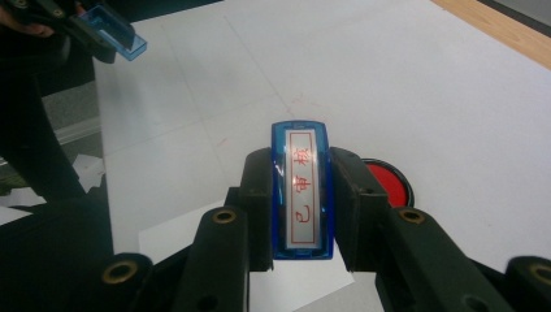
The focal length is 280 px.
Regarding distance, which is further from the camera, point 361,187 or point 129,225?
point 129,225

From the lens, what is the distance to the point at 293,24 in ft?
1.358

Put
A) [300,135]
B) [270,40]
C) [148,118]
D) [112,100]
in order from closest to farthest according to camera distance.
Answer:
[300,135] → [148,118] → [112,100] → [270,40]

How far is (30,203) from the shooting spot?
0.963m

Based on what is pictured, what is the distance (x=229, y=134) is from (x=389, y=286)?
0.249 metres

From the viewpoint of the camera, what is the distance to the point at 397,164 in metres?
0.266

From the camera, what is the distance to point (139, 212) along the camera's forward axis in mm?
253

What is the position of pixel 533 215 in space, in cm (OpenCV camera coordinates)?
(21.3, 4.9, 23.1)

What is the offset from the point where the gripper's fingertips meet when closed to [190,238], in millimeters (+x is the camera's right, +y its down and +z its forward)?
(-79, 63, 123)

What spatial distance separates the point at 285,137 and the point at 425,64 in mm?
330

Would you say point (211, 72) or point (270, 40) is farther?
point (270, 40)

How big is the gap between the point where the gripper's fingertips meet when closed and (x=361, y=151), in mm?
183

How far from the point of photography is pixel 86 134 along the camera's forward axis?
118.6 centimetres

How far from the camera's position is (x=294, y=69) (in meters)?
0.355

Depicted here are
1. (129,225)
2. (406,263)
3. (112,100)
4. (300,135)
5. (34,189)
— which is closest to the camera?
(406,263)

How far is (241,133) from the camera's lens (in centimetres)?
29.9

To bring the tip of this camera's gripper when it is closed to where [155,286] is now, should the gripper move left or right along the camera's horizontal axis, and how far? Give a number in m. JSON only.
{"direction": "left", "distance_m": 0.034}

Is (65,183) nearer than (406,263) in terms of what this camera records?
No

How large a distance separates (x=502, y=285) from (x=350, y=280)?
16.4 centimetres

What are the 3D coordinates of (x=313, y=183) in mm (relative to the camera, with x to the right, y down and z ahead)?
(12, 9, 88)

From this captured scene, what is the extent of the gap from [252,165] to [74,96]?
61.81 inches

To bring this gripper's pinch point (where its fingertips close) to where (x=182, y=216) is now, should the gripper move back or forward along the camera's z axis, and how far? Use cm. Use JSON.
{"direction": "forward", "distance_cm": 13.6}

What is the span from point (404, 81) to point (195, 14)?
0.328m

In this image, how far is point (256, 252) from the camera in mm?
78

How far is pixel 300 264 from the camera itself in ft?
0.716

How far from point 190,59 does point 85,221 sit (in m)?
0.232

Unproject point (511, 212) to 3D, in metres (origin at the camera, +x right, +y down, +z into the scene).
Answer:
(0.196, 0.047, 0.233)
